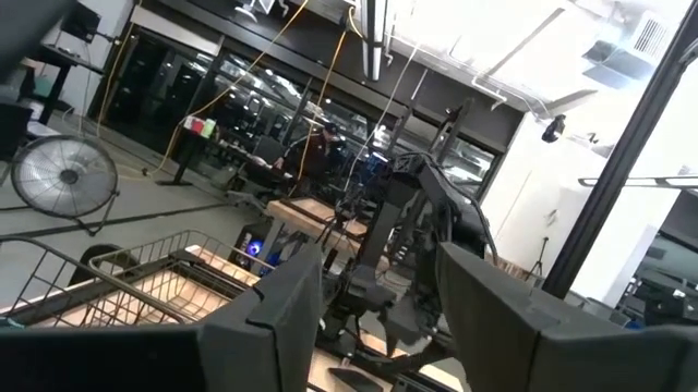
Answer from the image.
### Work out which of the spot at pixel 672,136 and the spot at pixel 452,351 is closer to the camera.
spot at pixel 452,351

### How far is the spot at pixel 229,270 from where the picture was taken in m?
0.85

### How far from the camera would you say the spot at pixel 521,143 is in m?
4.42

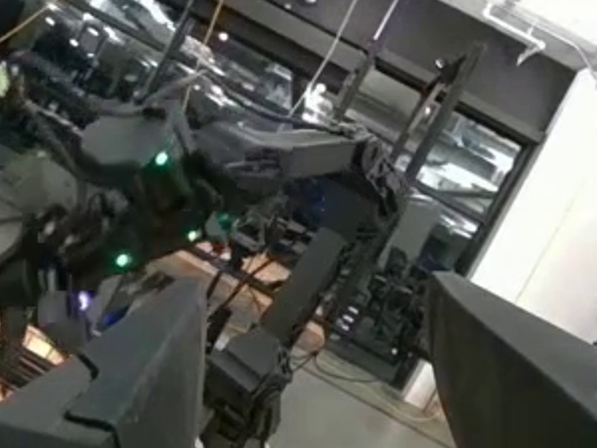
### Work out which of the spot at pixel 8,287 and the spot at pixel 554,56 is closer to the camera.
spot at pixel 8,287

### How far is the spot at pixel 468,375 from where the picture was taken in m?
0.09

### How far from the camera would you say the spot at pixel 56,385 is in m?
0.07

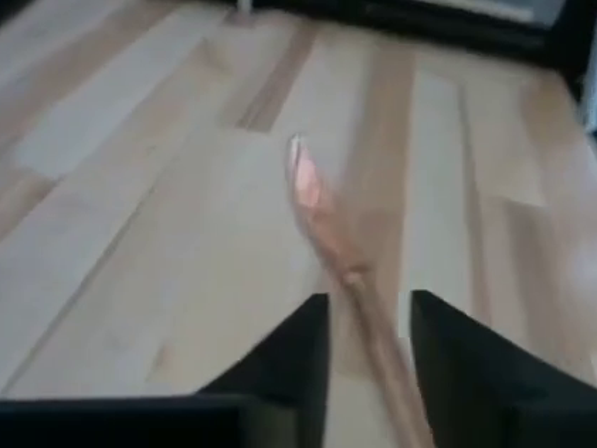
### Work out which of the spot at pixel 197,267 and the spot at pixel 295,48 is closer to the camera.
spot at pixel 197,267

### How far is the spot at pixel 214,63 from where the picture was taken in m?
0.36

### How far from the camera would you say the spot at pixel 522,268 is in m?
0.23

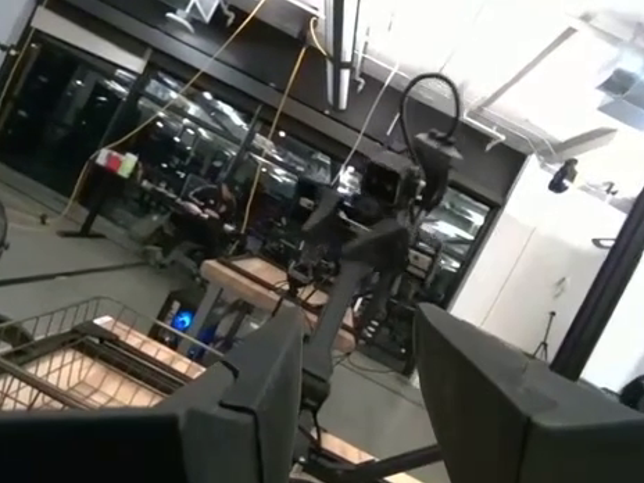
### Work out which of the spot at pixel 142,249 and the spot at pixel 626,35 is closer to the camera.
spot at pixel 626,35

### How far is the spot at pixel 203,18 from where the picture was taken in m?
4.68

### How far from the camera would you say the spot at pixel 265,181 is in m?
4.71

